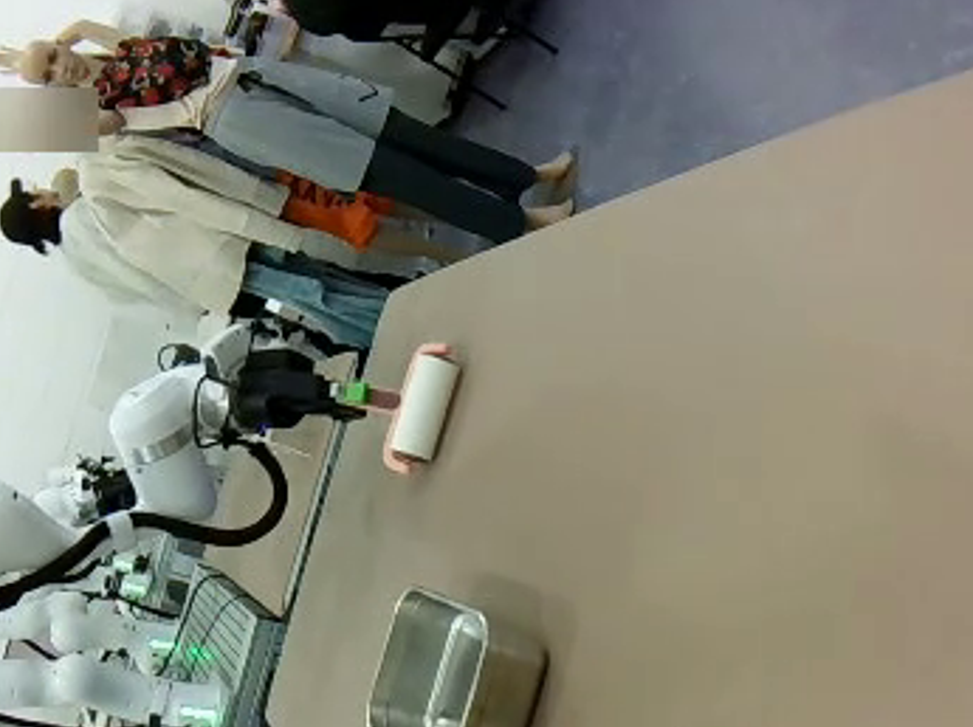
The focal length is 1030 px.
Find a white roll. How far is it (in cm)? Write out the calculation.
Location: (415, 429)
Opposite edges: (407, 458), (439, 356)
Span in pixels = sqrt((439 - 407)^2 + (458 - 356)^2) = 107 px
True span ≈ 10.8 cm
Depth = focal length * true span / span in pixels = 1030 * 10.8 / 107 = 104.0 cm
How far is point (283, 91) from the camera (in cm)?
261.8
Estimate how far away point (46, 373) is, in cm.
484.8
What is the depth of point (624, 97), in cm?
285.5
